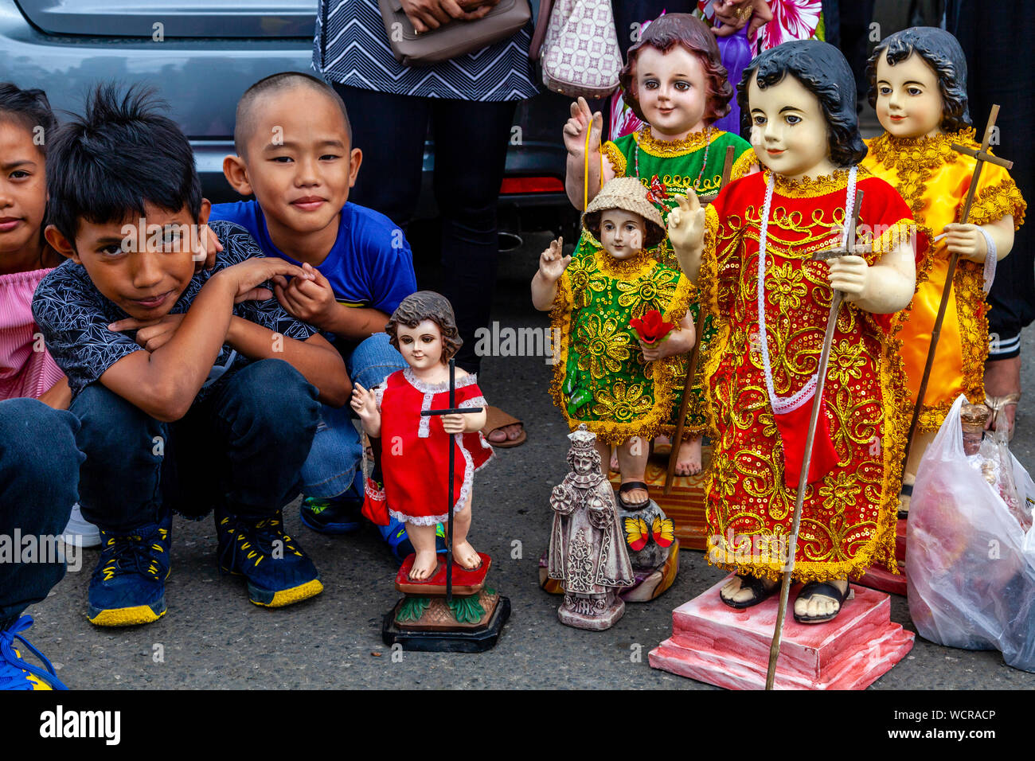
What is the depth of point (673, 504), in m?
3.033
